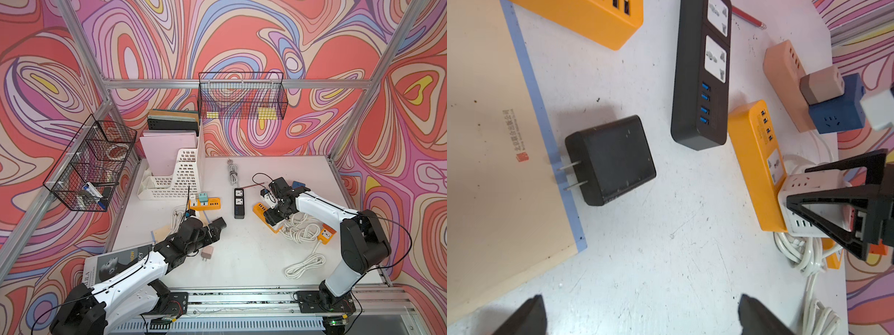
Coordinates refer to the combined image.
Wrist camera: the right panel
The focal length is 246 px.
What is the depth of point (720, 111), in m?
0.240
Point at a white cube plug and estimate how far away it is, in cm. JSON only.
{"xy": [807, 185], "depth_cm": 28.0}
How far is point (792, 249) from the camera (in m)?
0.350
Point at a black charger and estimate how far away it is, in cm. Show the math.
Pixel: (609, 159)
Endpoints: (574, 172), (649, 151)
Size in the image = √((649 − 574)² + (172 − 151)²) = 78 px
Actual size ≈ 5.5 cm
Distance = focal length × actual size / size in the image = 246 × 5.5 / 78 = 17.3 cm
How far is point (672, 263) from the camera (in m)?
0.224
